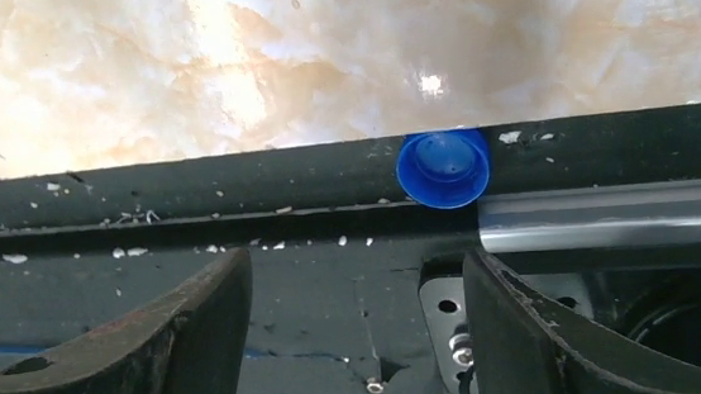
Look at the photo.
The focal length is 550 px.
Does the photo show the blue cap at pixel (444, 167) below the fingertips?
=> No.
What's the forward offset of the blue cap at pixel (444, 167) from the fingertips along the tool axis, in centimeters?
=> 4.4 cm ahead.
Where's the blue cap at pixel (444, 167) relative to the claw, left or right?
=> My answer: right.
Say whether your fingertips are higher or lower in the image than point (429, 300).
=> In the image, the fingertips appear higher than point (429, 300).
